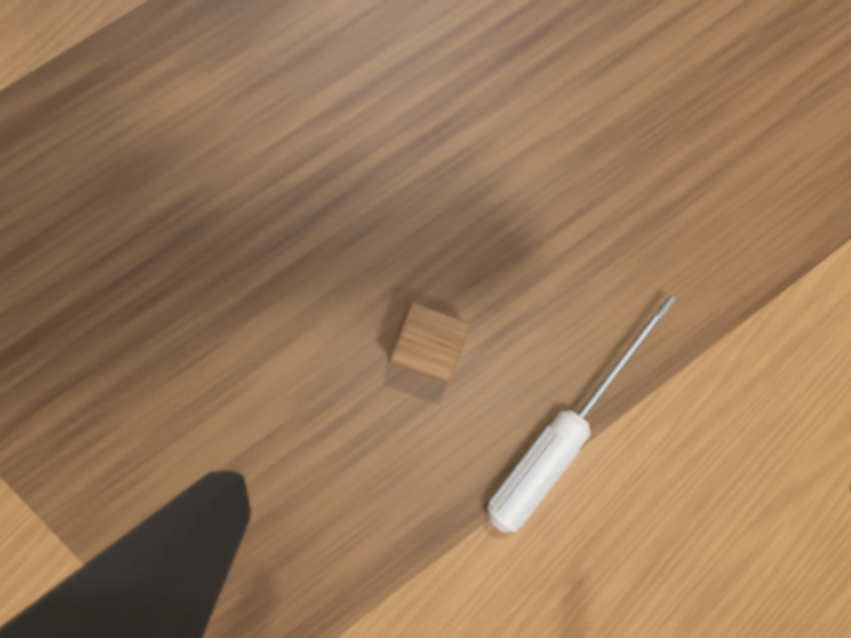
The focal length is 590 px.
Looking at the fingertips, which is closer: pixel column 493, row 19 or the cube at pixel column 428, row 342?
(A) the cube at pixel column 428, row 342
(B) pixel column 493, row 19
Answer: (A)
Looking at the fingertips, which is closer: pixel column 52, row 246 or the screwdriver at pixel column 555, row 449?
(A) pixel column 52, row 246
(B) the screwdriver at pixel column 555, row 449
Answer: (B)
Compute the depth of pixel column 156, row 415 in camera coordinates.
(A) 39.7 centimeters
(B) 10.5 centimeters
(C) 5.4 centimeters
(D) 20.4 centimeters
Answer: (D)
